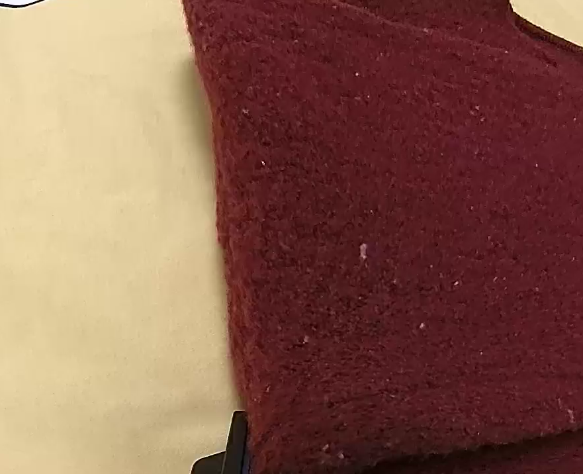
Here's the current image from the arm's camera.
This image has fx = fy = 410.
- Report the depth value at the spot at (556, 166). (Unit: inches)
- around 5.3 in
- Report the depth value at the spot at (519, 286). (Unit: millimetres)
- around 110 mm
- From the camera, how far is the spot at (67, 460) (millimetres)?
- around 97 mm
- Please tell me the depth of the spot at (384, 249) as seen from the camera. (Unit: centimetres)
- around 10.6 cm
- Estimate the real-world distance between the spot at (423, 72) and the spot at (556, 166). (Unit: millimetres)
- around 62 mm
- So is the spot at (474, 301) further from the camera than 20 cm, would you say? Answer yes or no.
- no
